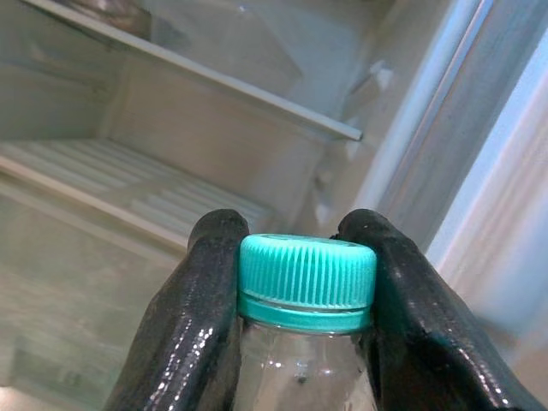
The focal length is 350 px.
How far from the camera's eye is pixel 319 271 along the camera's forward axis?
0.07 metres

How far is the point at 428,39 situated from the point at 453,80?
59 mm

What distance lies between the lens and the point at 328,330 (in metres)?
0.07

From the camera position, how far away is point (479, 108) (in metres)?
0.16

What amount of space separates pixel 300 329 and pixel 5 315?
46.0cm

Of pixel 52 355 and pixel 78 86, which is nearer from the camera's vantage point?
pixel 52 355

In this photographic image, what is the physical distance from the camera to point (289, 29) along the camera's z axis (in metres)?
0.55

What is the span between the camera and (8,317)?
15.38 inches

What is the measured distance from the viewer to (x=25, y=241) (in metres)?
0.37

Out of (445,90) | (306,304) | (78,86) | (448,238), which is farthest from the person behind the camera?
(78,86)

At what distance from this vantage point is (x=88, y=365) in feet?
1.28

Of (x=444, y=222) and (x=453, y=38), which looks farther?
(x=453, y=38)

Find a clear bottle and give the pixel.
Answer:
[305, 282]

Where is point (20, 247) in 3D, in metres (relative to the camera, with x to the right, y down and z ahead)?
(-0.274, 0.048, 0.373)

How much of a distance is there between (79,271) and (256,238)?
1.204 ft

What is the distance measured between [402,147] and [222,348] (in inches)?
7.47

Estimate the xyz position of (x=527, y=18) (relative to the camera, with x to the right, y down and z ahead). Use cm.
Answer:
(11.2, -8.1, 14.9)

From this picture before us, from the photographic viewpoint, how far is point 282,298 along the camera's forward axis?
66mm
